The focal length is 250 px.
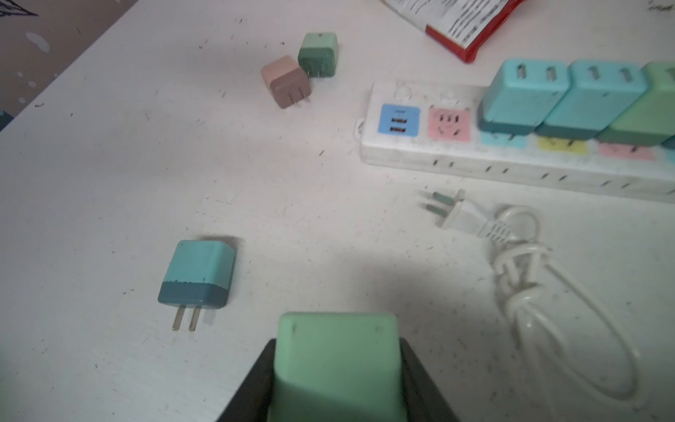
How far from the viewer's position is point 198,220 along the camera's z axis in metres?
0.233

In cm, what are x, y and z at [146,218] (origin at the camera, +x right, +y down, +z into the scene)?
(-18.7, 0.7, 24.0)

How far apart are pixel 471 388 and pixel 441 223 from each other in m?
0.104

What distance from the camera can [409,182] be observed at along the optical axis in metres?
0.226

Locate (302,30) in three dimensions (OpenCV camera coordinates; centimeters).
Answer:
(-4.9, -23.9, 34.8)

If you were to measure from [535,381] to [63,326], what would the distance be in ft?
1.168

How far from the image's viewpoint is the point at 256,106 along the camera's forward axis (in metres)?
0.291

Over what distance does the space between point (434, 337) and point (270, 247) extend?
5.61 inches

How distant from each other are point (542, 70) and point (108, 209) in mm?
390

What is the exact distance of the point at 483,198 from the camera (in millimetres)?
212

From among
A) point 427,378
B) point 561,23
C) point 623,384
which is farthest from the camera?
point 561,23

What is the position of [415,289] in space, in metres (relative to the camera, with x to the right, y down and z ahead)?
(0.059, 0.055, 0.187)

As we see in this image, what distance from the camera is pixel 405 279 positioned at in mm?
191

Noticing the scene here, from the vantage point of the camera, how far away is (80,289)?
0.217 metres

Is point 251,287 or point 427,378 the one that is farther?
point 251,287

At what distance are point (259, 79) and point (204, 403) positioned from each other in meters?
0.314

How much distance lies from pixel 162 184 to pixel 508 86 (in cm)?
31.5

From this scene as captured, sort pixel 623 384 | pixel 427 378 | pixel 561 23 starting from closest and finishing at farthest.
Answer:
pixel 427 378 → pixel 623 384 → pixel 561 23

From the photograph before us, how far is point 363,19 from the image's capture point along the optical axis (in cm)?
34.4

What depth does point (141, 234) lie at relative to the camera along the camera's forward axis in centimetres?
23.3

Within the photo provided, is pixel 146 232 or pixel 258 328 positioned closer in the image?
pixel 258 328

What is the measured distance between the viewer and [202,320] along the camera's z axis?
194mm

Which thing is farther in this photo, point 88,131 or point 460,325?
point 88,131
